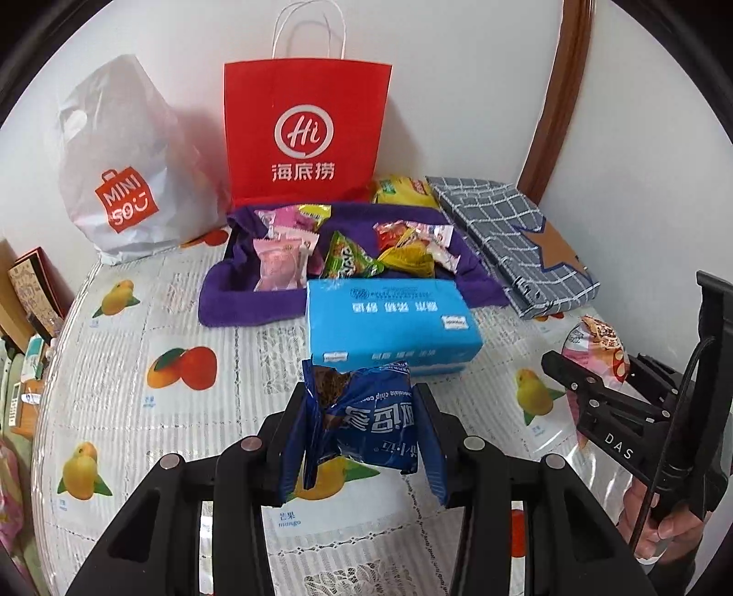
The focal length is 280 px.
Let me check the distance from the spot at pixel <309, 468> to the spot at pixel <194, 410>.
A. 18cm B. 12cm

A

Say whether the spot at pixel <583, 419> is located less than 20cm from the camera that shot this.
A. Yes B. No

A

how far is the spot at pixel <569, 150> from the spot at pixel <422, 363> in real life
A. 67cm B. 110cm C. 182cm

A

depth check: the spot at pixel <309, 468> vs the spot at pixel <569, 150>, which is farther
A. the spot at pixel <569, 150> B. the spot at pixel <309, 468>

A

